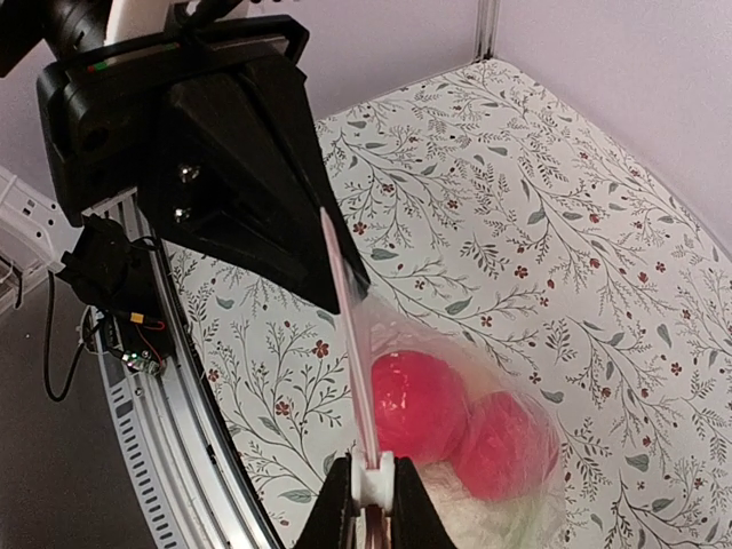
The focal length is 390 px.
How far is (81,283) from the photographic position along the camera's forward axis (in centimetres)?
33.9

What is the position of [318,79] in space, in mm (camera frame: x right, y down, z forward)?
(-82, -323, 598)

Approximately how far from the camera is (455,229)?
1.573ft

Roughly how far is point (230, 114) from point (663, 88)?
628 mm

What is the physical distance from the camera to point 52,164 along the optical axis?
89 millimetres

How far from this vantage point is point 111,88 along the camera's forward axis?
0.07 meters

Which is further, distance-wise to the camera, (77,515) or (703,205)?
(703,205)

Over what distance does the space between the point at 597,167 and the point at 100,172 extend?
2.035ft

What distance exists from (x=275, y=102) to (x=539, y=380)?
38.0cm

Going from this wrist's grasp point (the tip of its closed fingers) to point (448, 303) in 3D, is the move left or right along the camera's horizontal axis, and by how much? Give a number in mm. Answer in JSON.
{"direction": "right", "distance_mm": 90}

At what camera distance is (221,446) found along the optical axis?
0.37 metres

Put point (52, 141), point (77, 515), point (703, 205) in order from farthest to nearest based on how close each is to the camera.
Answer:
point (703, 205), point (77, 515), point (52, 141)

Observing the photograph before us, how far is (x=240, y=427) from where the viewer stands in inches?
14.87

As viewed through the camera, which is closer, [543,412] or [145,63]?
[145,63]

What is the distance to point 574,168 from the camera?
1.698 feet

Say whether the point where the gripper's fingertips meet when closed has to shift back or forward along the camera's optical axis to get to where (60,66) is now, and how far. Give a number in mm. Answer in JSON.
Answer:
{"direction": "back", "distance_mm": 23}

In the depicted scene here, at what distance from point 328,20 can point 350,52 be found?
77mm

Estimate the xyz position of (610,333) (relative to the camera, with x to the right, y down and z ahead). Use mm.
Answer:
(283, 71, 391)

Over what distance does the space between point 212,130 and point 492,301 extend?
388mm

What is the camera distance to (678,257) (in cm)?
42.7

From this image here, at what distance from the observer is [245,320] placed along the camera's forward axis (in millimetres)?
440

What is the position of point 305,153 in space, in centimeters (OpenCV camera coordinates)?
(-1.8, -3.4, 10.9)

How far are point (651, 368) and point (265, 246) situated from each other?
1.478 feet

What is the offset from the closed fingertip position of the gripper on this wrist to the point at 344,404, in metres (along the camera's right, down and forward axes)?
(-0.025, 0.083, 0.291)

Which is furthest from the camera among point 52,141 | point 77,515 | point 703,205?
point 703,205

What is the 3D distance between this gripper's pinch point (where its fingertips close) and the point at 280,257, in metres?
0.07
